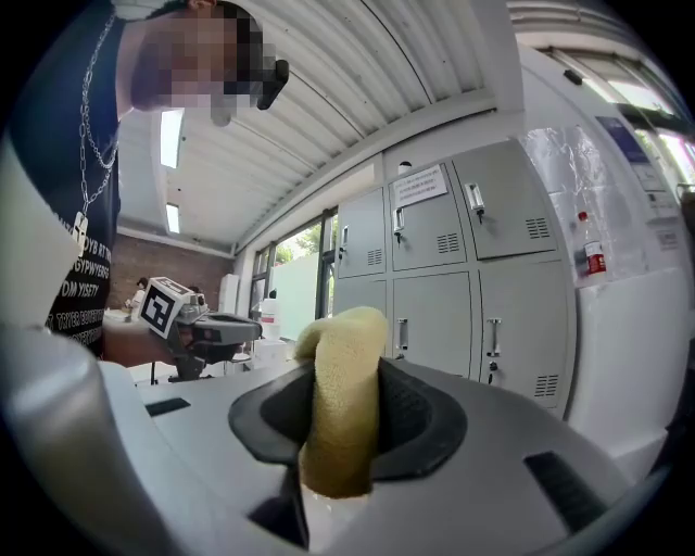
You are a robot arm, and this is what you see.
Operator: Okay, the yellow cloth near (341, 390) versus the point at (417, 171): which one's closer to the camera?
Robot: Looks like the yellow cloth near (341, 390).
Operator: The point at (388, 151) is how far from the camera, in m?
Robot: Somewhere near 1.346m.
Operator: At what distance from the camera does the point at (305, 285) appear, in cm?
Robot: Around 234.9cm.
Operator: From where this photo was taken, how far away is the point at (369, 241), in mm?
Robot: About 721mm.
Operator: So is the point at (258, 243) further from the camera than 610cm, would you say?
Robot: No.
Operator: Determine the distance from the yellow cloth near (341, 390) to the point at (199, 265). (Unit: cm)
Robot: I'd say 552.3cm.
